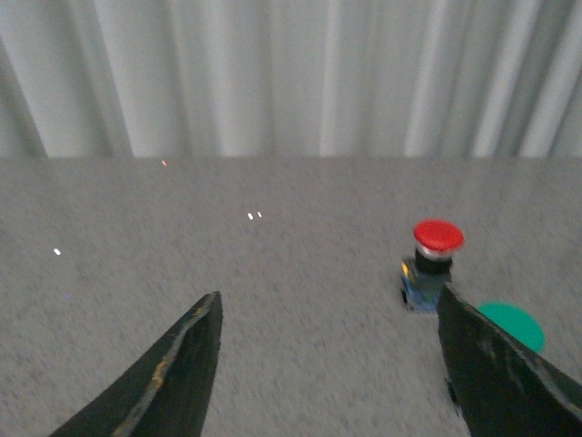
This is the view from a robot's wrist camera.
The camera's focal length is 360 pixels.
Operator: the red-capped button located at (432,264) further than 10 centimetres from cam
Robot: Yes
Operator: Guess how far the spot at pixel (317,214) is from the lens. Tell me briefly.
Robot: Roughly 46.4 centimetres.
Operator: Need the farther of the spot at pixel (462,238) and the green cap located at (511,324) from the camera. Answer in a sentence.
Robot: The spot at pixel (462,238) is further away.
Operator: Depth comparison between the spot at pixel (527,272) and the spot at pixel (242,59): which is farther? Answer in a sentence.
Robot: The more distant is the spot at pixel (242,59).
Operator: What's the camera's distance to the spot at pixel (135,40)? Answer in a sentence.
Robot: It's roughly 52.4 centimetres from the lens.
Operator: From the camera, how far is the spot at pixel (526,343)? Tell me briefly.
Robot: Roughly 19.4 centimetres.
